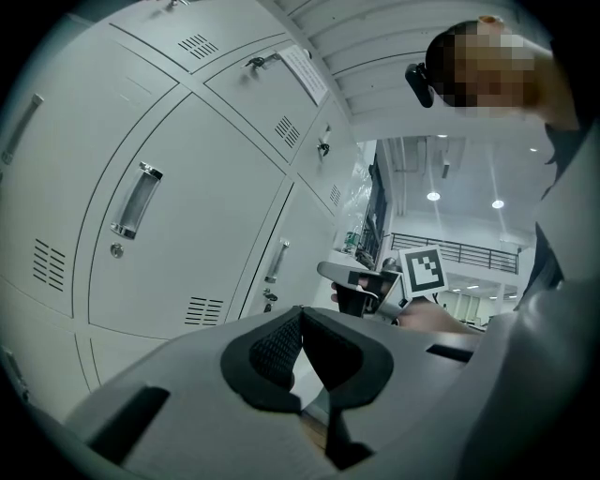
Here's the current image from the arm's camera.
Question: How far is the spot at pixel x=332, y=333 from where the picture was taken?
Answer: Maybe 7.2 cm.

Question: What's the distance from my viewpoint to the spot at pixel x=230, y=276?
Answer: Approximately 26.1 cm.

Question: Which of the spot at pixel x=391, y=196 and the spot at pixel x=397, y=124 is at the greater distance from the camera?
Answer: I'd go with the spot at pixel x=391, y=196.

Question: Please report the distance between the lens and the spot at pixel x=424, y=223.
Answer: 441.4 cm from the camera.

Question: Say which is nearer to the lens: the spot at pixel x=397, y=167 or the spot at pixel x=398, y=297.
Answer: The nearer one is the spot at pixel x=398, y=297.

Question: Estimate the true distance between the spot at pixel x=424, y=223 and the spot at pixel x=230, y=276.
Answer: approx 645.5 cm

